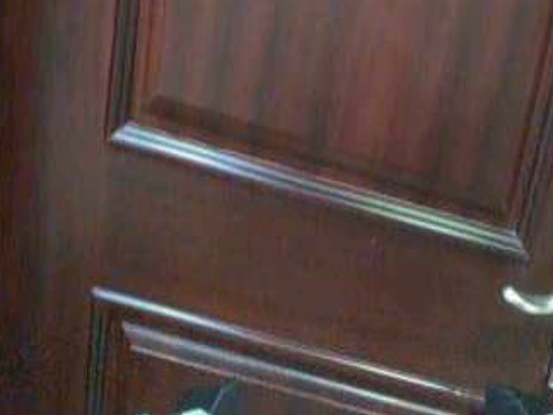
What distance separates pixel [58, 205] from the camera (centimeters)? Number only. 62.4
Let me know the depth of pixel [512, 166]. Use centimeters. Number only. 55.0
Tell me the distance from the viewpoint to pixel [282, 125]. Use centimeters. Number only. 57.9
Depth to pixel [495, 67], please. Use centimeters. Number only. 53.6
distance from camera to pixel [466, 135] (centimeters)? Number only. 55.2
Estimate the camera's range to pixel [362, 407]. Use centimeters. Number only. 61.8
